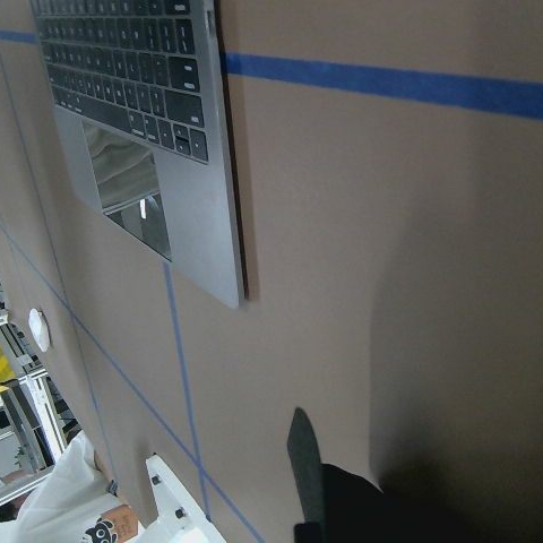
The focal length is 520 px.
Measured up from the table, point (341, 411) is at 0.0 cm.
